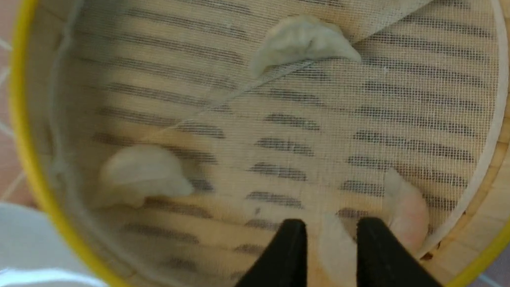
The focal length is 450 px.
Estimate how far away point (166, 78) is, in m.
0.246
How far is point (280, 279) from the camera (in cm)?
8.5
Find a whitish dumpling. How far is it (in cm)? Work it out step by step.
Position in the image: (302, 38)
Edges: (298, 16), (304, 59)
Apparent size = √((304 − 298)² + (59 − 16)²) = 43 px
Physical size ≈ 2.5 cm
Distance = focal length × physical size / apparent size = 450 × 2.5 / 43 = 26.2 cm
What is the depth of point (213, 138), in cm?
24.3
